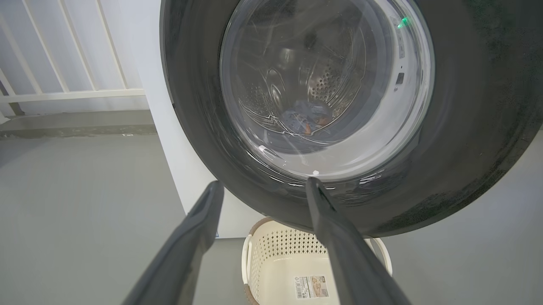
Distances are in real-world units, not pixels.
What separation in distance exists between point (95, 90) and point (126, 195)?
0.606m

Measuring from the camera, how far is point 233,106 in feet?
1.252

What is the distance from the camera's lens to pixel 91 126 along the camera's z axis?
2.974 ft

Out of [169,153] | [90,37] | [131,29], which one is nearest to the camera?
[131,29]

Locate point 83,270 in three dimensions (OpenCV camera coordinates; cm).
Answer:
(-42.8, 28.1, 44.7)

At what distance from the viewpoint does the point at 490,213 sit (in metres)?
0.634

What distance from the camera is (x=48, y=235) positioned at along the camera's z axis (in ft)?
1.641

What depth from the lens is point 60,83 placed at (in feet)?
2.911

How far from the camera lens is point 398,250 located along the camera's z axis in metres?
0.527

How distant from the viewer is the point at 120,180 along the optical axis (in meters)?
0.714

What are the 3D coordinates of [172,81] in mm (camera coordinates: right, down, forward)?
(-152, -102, 316)

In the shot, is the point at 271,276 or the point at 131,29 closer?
the point at 131,29

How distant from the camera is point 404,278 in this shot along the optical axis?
0.467 meters

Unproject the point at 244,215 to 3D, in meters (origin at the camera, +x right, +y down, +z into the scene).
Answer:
(-0.064, 0.167, 0.505)

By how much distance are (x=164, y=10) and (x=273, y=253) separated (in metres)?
0.540

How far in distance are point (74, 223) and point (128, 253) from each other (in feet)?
0.674

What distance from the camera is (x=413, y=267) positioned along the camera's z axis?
0.488 m

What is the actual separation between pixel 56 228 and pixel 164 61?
22.93 inches

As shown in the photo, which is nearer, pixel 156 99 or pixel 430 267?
pixel 156 99

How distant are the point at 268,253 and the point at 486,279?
527 millimetres

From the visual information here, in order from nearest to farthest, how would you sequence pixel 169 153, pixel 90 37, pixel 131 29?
pixel 131 29 → pixel 169 153 → pixel 90 37

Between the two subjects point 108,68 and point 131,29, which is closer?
point 131,29

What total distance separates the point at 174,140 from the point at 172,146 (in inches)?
0.67
